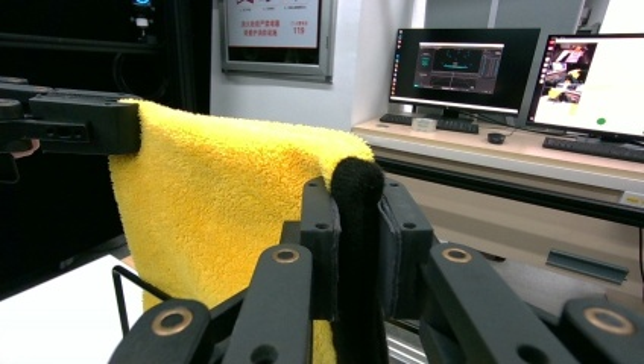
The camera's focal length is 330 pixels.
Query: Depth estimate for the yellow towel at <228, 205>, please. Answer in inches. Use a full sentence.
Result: The yellow towel at <228, 205> lies at roughly 5.5 in from the camera.
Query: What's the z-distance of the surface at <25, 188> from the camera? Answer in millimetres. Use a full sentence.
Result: Along the camera's viewing axis, the surface at <25, 188> is 1284 mm out.
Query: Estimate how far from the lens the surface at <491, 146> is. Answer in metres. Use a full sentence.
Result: Measured from the camera, the surface at <491, 146> is 1.203 m away.
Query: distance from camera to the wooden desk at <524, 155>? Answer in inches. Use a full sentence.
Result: The wooden desk at <524, 155> lies at roughly 43.9 in from the camera.
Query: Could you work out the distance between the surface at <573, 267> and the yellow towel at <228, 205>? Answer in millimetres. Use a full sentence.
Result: The distance separating the surface at <573, 267> and the yellow towel at <228, 205> is roughly 1382 mm.
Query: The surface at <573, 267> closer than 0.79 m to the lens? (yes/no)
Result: No.
